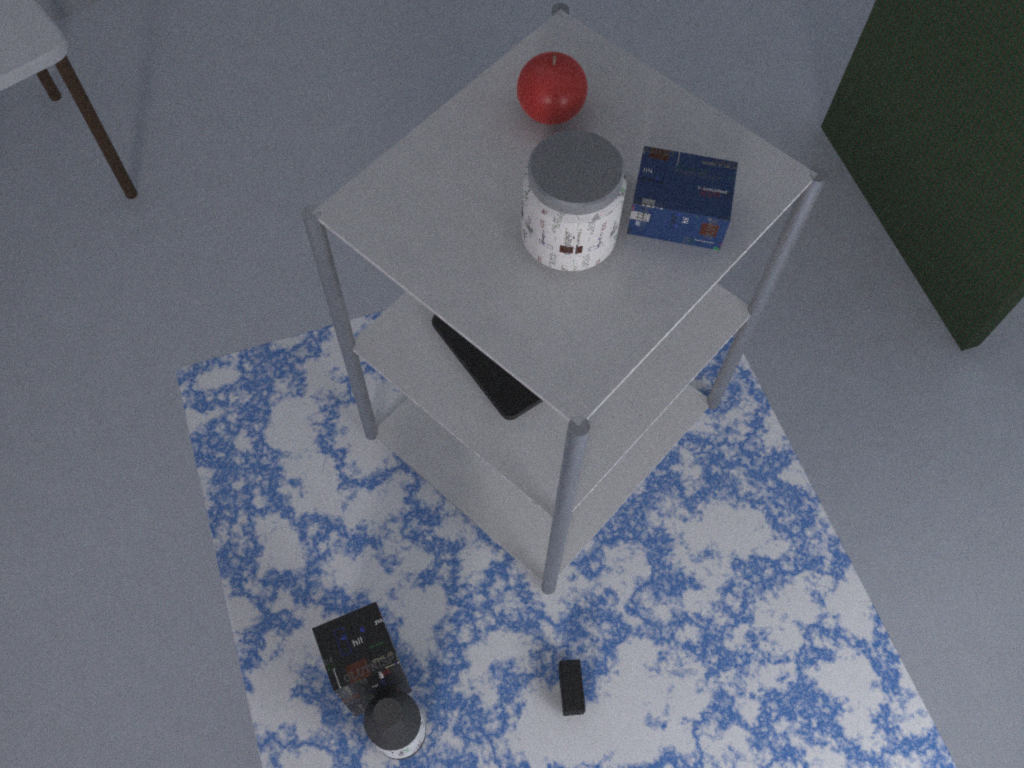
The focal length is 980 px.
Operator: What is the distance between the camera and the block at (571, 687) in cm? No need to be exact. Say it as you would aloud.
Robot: one hundred sixteen centimetres
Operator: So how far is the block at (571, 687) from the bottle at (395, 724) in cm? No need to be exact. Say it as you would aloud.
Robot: twenty-four centimetres
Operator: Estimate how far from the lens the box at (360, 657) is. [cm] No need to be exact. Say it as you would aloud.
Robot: one hundred three centimetres
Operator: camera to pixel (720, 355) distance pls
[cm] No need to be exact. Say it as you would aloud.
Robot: one hundred forty-one centimetres
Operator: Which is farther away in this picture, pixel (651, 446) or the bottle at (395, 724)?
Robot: pixel (651, 446)
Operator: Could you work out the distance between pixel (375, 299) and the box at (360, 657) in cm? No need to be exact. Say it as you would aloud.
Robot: one hundred twenty-four centimetres
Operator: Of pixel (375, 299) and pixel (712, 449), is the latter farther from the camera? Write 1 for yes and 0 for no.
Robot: 0
